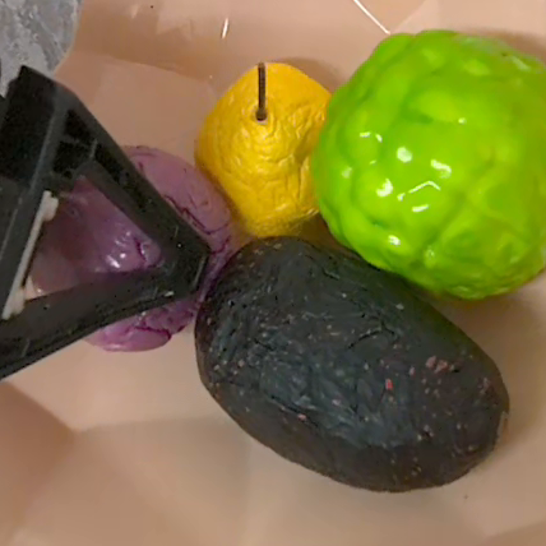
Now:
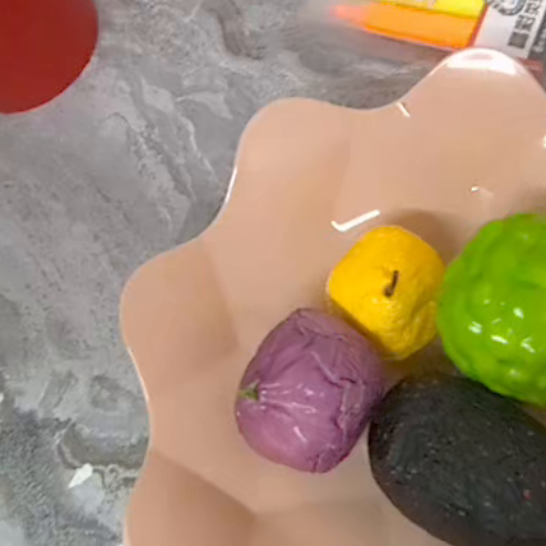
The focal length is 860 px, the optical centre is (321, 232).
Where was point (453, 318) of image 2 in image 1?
[324, 163]
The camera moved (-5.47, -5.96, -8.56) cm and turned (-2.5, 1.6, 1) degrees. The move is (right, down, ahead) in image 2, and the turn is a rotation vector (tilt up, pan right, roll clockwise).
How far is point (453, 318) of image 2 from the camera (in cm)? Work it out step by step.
In image 1: (324, 163)
Lens distortion: small, but non-square pixels can throw off triangulation
Depth: about 31.9 cm
